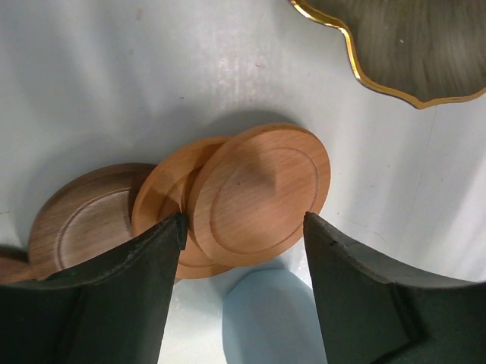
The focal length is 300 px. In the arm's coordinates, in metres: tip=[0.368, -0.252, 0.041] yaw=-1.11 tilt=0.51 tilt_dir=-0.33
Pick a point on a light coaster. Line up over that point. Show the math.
Light coaster: at (257, 182)
Going straight down, the gripper lands at: (234, 208)
Gap right in the image ~ 0.014 m
Gap up in the image ~ 0.012 m
Image right, in the arm's axes = (cos(yaw), sin(yaw)) = (cos(-1.11), sin(-1.11)) = (0.445, -0.896)
Image up, in the arm's axes = (-sin(yaw), cos(yaw)) = (0.896, 0.445)
Move = gap right * image right + gap up * image up = 0.014 * (0.445, -0.896) + 0.012 * (0.896, 0.445) = (0.017, -0.007) m
Goal = tip + move = (0.368, -0.252) + (0.017, -0.007) = (0.385, -0.259) m
Distance to move = sqrt(0.017**2 + (-0.007)**2) = 0.018 m
Already lined up (within 0.02 m)? 0.018 < 0.02, so yes
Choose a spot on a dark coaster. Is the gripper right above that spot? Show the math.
Dark coaster: at (86, 219)
Going straight down, the gripper lands at: (234, 208)
Gap right in the image ~ -0.071 m
Gap up in the image ~ 0.005 m (as if seen from straight overhead; perspective puts the point's pixel below the landing spot)
Image right, in the arm's axes = (cos(yaw), sin(yaw)) = (cos(-1.11), sin(-1.11)) = (0.445, -0.896)
Image up, in the arm's axes = (-sin(yaw), cos(yaw)) = (0.896, 0.445)
Move = gap right * image right + gap up * image up = -0.071 * (0.445, -0.896) + 0.005 * (0.896, 0.445) = (-0.027, 0.066) m
Goal = tip + move = (0.368, -0.252) + (-0.027, 0.066) = (0.341, -0.186) m
Distance to move = sqrt((-0.027)**2 + 0.066**2) = 0.071 m
Lined up (within 0.02 m)? 0.071 >= 0.02, so no
